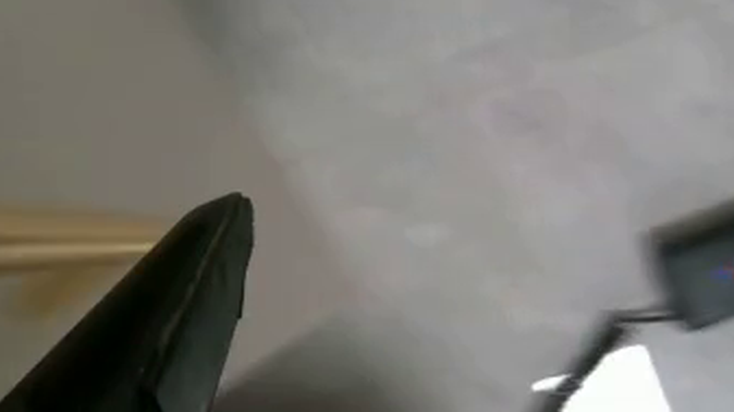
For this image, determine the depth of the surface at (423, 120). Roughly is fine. 752 mm
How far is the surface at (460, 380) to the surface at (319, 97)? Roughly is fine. 332 mm
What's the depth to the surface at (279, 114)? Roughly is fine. 757 mm
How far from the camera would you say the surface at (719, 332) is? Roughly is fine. 707 mm
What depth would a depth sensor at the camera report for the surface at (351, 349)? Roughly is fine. 752 mm
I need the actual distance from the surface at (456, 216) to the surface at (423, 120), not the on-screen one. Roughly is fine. 106 mm
